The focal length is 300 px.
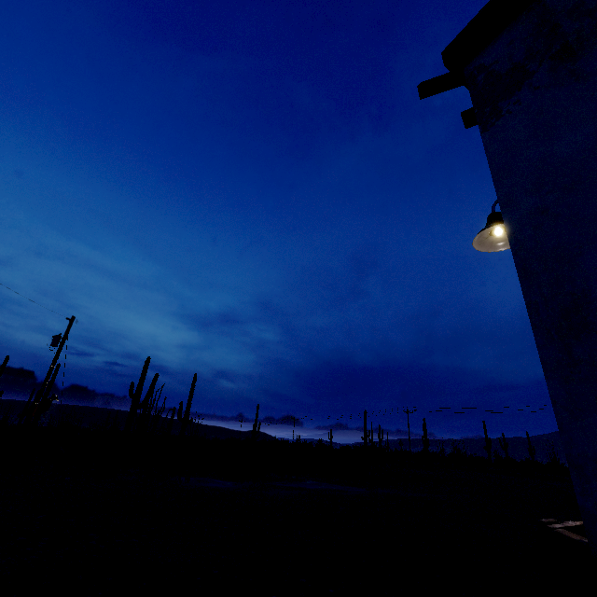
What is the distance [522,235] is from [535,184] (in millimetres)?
277

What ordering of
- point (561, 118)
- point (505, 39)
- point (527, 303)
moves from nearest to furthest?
point (527, 303) < point (561, 118) < point (505, 39)

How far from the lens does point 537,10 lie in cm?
180

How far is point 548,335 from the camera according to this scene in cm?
129

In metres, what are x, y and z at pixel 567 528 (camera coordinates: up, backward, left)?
(-0.89, -1.16, -1.04)

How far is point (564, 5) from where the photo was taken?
5.46 feet

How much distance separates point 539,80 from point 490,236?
1526 millimetres

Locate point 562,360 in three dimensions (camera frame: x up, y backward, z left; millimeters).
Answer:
(-254, -1224, -1084)

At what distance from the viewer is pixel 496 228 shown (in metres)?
2.88

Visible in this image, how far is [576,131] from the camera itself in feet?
4.68

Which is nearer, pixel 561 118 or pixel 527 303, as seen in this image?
pixel 527 303

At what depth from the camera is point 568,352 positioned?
1216mm

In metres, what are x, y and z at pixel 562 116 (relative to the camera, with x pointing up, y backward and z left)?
(0.92, -1.50, -1.33)

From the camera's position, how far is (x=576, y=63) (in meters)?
1.52

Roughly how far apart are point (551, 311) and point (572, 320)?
0.27 feet

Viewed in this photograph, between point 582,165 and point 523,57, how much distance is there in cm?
95

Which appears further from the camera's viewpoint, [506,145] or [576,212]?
[506,145]

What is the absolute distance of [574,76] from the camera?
1.51m

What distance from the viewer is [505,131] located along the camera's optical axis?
5.77 feet

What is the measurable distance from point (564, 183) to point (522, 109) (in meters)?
0.61

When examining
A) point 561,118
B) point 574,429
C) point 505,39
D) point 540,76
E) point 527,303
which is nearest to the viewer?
point 574,429

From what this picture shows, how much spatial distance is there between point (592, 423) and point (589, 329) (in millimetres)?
354
